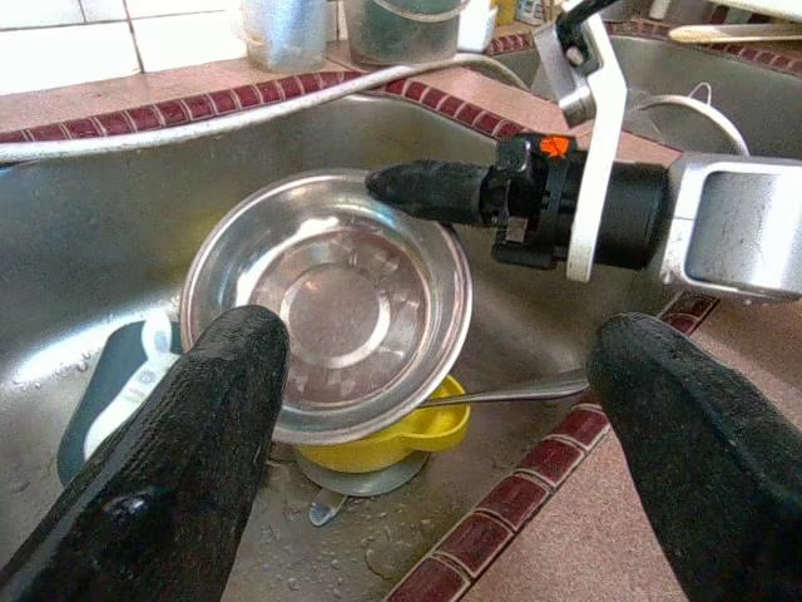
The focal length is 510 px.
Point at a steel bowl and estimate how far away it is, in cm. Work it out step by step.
Position in the image: (366, 282)
Endpoints: (237, 206), (425, 399)
Size in the image = √((425 - 237)² + (399 - 206)²) = 269 px
Physical size ≈ 13.4 cm
Distance = focal length · physical size / size in the image = 510 · 13.4 / 269 = 25.4 cm
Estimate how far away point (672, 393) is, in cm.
7.6
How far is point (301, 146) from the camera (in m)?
0.403
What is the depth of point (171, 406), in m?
0.066
